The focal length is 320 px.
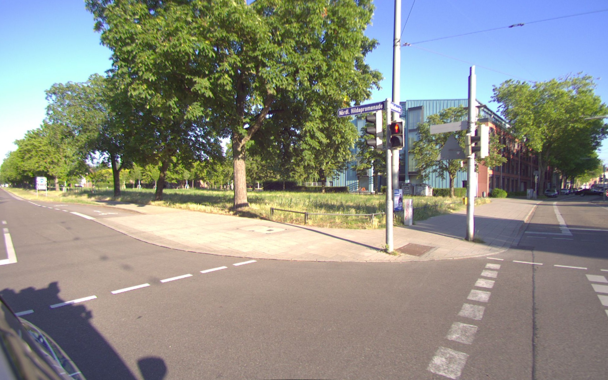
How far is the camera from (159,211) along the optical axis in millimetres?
15532

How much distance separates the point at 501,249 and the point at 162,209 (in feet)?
50.1

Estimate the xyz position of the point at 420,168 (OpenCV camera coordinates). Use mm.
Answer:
(12411, -2051, 32345)

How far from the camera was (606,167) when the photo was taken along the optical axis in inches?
1427

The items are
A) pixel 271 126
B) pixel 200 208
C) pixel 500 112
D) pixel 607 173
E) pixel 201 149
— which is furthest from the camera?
pixel 500 112

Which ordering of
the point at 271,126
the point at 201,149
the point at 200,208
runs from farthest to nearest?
the point at 201,149 → the point at 200,208 → the point at 271,126

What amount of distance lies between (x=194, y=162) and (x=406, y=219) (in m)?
14.4

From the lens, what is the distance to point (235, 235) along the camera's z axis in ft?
28.0

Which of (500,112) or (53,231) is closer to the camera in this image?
(53,231)

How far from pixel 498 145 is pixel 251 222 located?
27521mm

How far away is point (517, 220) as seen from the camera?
46.1ft

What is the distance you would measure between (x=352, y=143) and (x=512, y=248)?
6916 mm

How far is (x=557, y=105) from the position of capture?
40.7 meters

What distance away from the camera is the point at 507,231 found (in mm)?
10905

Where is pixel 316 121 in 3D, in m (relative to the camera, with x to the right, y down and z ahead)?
(0.61, -2.36, 11.36)

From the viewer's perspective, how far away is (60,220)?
1277 cm

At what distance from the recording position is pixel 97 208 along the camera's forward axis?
1935cm

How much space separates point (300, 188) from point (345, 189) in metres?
9.80

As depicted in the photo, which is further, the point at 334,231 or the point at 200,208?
the point at 200,208

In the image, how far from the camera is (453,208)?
1982 centimetres

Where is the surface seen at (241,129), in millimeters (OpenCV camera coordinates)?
(-2570, -2561, 14050)

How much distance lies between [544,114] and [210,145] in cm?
4149

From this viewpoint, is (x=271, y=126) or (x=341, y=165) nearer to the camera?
(x=271, y=126)
